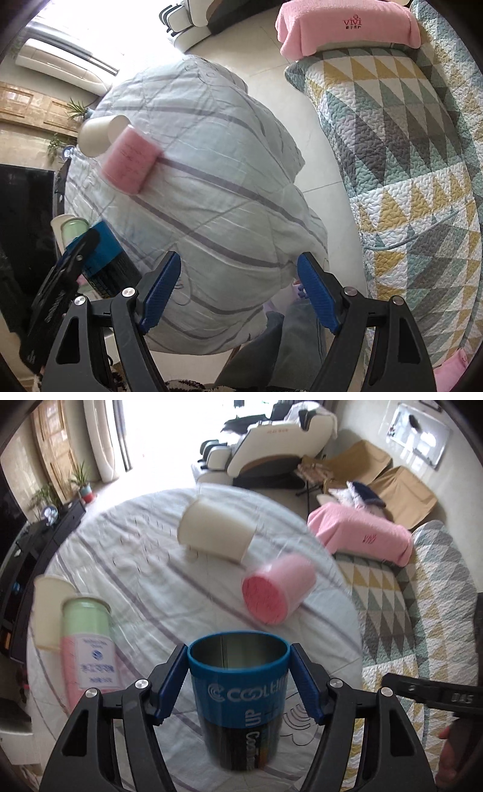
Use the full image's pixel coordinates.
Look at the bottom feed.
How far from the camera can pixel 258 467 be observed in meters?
1.344

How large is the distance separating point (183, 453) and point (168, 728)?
298.7 cm

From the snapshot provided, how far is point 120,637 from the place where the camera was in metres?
0.188

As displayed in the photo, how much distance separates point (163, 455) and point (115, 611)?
296.6 centimetres

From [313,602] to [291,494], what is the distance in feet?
6.014

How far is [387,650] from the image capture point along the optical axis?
57.0 cm

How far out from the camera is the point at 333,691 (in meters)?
0.065

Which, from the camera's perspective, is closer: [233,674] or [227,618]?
[233,674]

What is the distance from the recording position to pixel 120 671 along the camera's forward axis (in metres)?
0.169

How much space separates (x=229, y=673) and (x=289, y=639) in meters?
0.138

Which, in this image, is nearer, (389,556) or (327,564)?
(327,564)

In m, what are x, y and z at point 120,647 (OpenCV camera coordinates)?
(-0.137, 0.058, 0.182)

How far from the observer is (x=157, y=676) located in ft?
0.251

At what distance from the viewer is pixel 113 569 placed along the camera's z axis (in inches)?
9.02

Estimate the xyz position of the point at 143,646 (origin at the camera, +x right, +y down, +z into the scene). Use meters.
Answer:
(-0.106, 0.054, 0.188)

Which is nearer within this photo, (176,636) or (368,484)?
(176,636)

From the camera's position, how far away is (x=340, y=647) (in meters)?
0.205

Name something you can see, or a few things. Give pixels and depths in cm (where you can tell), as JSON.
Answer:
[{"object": "green-and-pink can", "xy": [87, 641], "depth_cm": 12.8}, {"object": "blue cup", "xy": [238, 689], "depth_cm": 8.3}, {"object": "round cloth-covered table", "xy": [127, 557], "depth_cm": 24.1}, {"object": "cream cup", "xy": [50, 611]}, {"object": "pink cup", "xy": [277, 593], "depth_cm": 17.0}]
